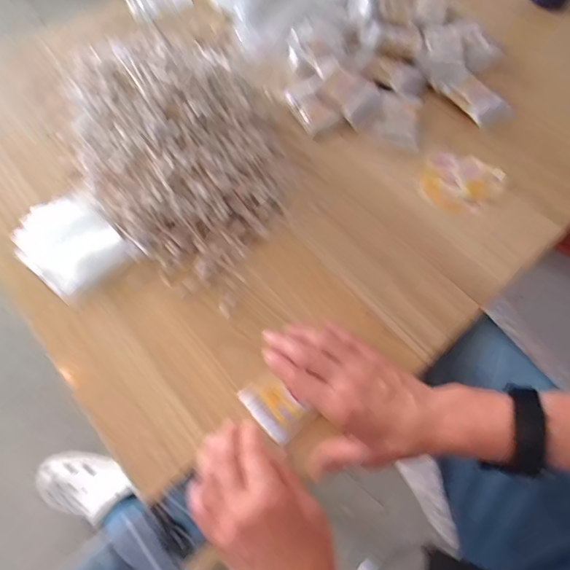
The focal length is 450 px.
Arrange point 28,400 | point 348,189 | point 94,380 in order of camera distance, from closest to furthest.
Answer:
point 94,380 < point 348,189 < point 28,400

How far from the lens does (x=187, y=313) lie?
19.27 inches

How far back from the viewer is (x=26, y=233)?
20.50 inches

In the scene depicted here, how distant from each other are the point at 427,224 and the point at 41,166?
0.504 m

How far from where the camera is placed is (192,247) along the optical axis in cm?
51.5

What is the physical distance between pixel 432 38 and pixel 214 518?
66.7cm

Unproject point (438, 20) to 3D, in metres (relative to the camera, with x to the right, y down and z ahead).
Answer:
(0.234, -0.404, 0.679)

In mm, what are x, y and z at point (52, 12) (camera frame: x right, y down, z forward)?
(-848, -997, 1626)

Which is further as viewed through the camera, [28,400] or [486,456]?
[28,400]

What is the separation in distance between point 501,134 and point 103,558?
64.9 centimetres

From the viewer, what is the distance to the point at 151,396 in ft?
1.473

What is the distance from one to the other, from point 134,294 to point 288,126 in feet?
0.997

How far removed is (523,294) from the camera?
1040 millimetres

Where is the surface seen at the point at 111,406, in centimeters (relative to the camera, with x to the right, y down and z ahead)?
(-17.1, 12.0, 43.8)

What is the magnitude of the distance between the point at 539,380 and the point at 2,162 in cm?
70.8

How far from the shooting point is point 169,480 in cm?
41.3

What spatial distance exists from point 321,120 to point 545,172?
0.293 meters

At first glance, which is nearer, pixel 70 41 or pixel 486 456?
pixel 486 456

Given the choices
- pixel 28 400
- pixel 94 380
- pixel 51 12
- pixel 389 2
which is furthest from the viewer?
pixel 51 12

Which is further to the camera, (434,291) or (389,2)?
(389,2)

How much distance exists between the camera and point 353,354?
41.2cm

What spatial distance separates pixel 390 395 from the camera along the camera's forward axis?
0.374 m

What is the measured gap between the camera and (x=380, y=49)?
2.018 feet
